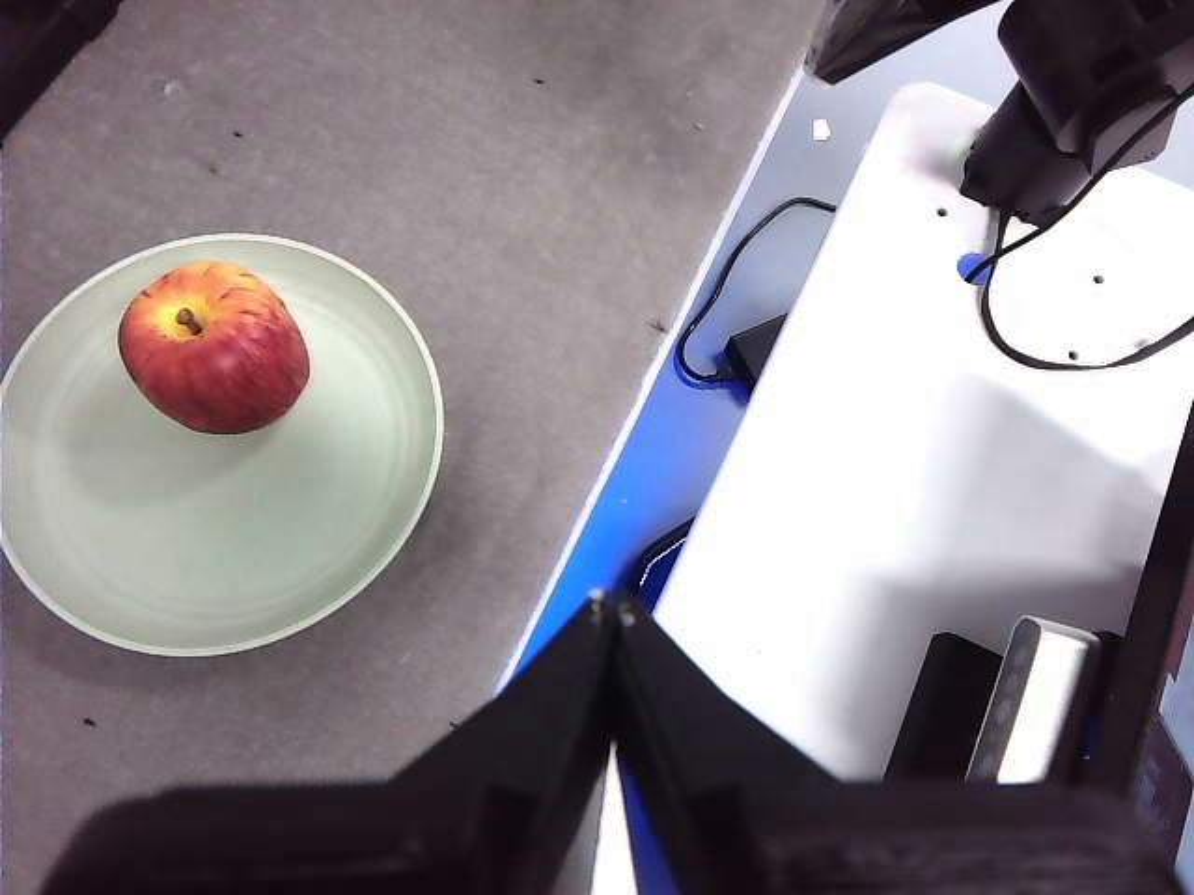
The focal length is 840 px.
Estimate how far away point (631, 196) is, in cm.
46.2
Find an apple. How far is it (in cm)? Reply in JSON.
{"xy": [215, 347], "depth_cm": 33.2}
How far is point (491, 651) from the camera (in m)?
0.389
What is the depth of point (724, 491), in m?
0.421
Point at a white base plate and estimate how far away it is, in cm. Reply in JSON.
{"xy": [933, 485], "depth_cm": 42.8}
